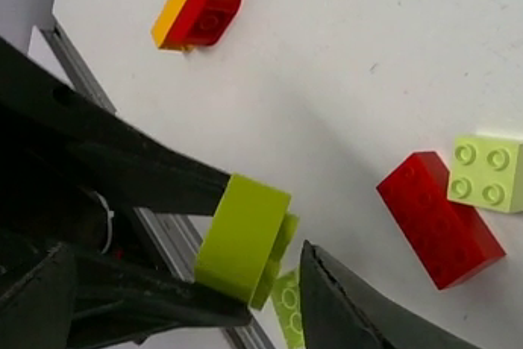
[request] If the camera had to face the yellow lego at pixel column 493, row 169 squarely, which way would it rotate, left or right?
[reply] right
[request] Cropping away the half of the image without the red lego at pixel column 449, row 237, which half would be kept, right or left?
[reply] right
[request] Which edge of the photo, left or right, is the yellow lego at pixel column 493, row 169 farther from?
[reply] left
